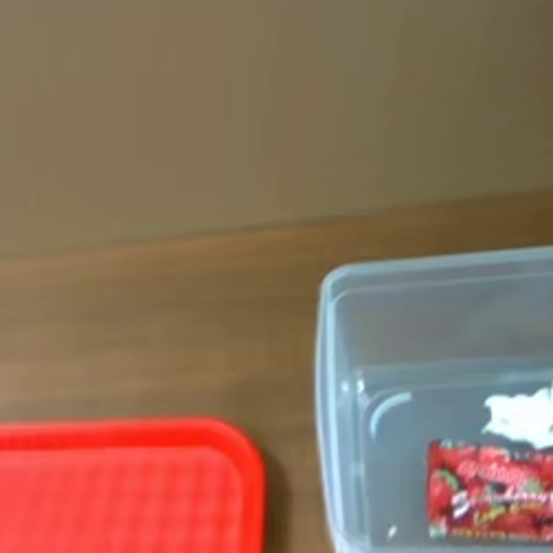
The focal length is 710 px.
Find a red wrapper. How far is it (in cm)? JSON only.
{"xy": [501, 494], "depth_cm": 38.8}
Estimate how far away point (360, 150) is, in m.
0.60
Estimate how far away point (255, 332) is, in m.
0.54
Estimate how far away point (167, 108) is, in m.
0.58
